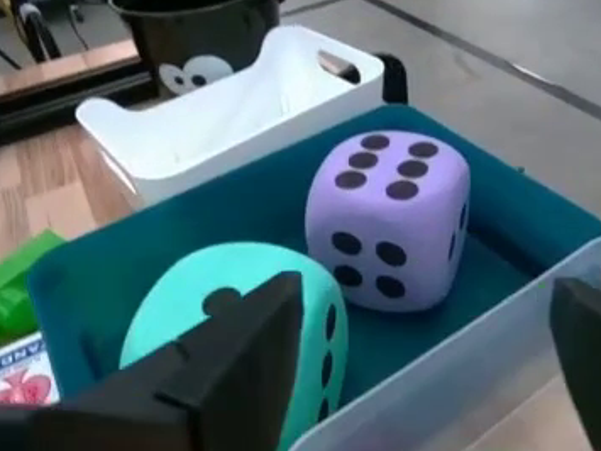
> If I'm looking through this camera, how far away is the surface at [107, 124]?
That's 424 millimeters.
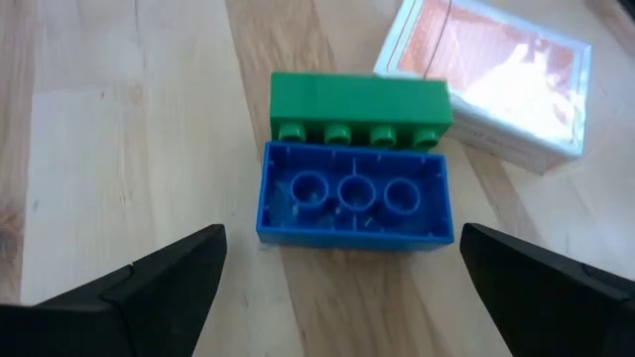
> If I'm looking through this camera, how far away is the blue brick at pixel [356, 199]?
That's 111 millimeters.
